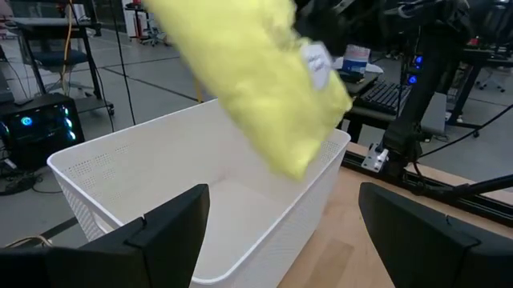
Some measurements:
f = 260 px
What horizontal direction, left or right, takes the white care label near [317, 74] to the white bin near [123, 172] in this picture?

Left

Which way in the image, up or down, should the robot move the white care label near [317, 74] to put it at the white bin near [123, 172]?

Down

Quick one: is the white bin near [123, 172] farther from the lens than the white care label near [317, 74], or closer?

Farther

